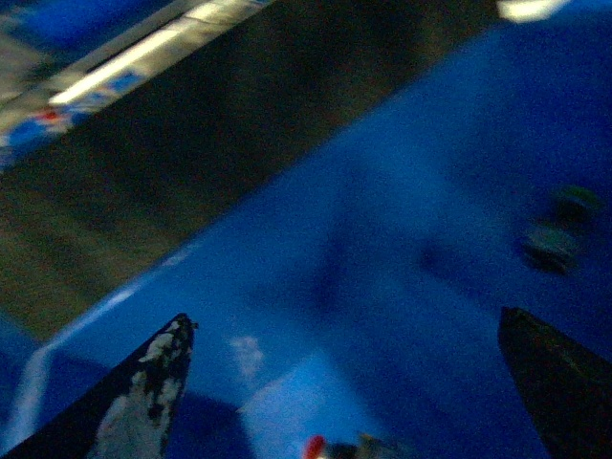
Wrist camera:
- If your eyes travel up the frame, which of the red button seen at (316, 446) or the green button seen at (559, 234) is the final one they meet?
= the green button
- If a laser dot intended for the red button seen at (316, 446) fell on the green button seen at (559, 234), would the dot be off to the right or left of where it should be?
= right
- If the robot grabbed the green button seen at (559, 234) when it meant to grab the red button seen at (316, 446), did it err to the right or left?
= right
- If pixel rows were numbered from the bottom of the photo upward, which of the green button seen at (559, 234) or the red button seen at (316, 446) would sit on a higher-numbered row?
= the green button
